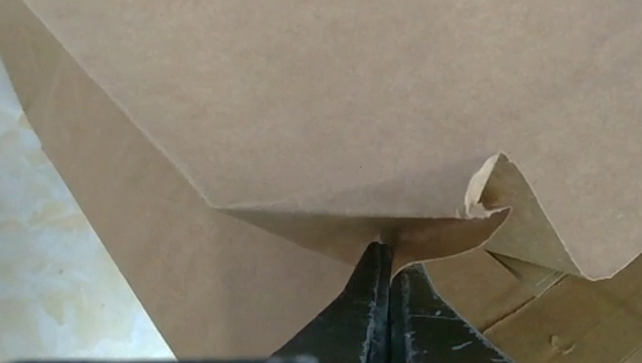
(1) The surface at (530, 212) is how far from the camera (inches)? No need to be exact.
Solution: 5 in
(2) Which is the far one, the surface at (165, 104) or the surface at (26, 328)?
Options: the surface at (165, 104) | the surface at (26, 328)
Solution: the surface at (26, 328)
(3) Of the surface at (334, 97) and the surface at (255, 12), which has the smaller depth?
Options: the surface at (334, 97) | the surface at (255, 12)
Solution: the surface at (334, 97)
(4) Roughly how far is the surface at (255, 12) from the surface at (457, 229) in the actual scene?
Options: 4 in | 7 in
Solution: 4 in
(5) how about the surface at (457, 229), is it farther than 10 in from the camera
Options: No | Yes
Solution: No
(6) Tell me how far it is between the surface at (334, 97) and the surface at (78, 330).
Options: 16 in | 10 in | 6 in
Solution: 10 in
